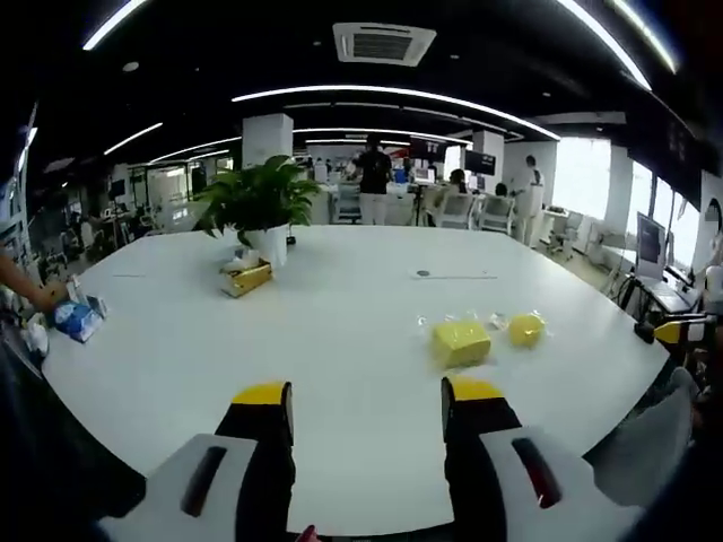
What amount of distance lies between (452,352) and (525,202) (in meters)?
3.677

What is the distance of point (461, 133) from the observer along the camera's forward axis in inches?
238.89

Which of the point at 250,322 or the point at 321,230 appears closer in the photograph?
the point at 250,322

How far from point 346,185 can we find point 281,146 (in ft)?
9.734

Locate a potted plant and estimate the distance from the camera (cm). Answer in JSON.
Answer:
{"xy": [261, 203], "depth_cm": 55.8}

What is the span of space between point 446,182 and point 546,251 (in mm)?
2581

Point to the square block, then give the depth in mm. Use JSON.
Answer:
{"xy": [461, 342], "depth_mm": 346}

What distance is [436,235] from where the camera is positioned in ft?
3.594

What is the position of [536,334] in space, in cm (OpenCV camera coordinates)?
(32.9, 12.3, 36.6)

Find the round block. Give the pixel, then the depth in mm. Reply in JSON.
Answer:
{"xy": [526, 329], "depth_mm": 373}

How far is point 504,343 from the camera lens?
1.281ft

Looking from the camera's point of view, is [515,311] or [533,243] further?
[533,243]

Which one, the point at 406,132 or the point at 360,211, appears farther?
the point at 406,132

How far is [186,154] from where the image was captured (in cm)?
431.9

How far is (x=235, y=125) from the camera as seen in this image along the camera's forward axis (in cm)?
433.7

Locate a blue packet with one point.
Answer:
[75,321]

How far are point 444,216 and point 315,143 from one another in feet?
15.661

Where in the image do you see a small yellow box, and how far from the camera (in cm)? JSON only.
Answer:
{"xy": [246, 277], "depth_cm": 52.8}

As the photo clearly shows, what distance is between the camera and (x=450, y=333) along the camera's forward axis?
36.8cm

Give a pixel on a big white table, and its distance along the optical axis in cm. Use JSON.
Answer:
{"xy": [339, 328], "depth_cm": 44.0}

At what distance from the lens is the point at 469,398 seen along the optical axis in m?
0.082

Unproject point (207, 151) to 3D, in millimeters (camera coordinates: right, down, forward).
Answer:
(-4048, -3035, 4507)

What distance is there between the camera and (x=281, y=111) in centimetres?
453.9
